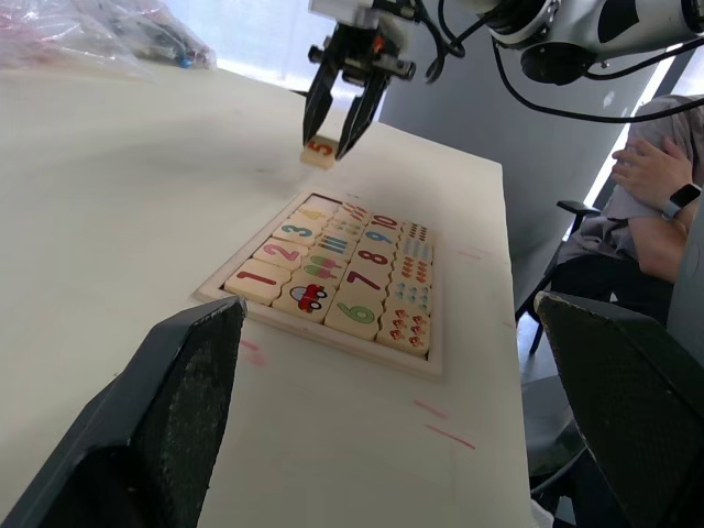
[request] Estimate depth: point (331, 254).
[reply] about 29.4 cm
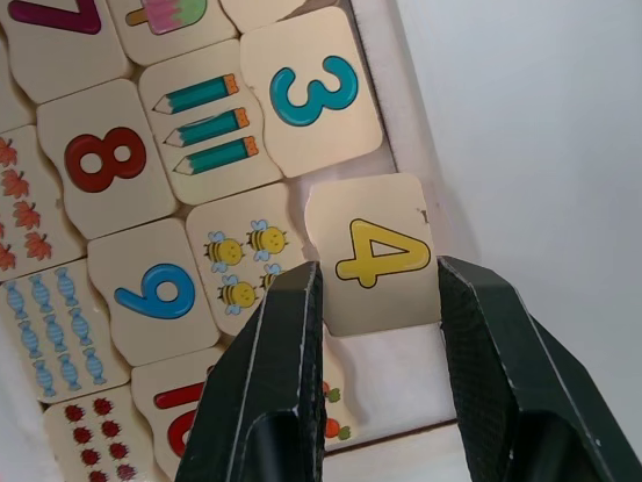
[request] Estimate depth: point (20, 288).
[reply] about 12.1 cm
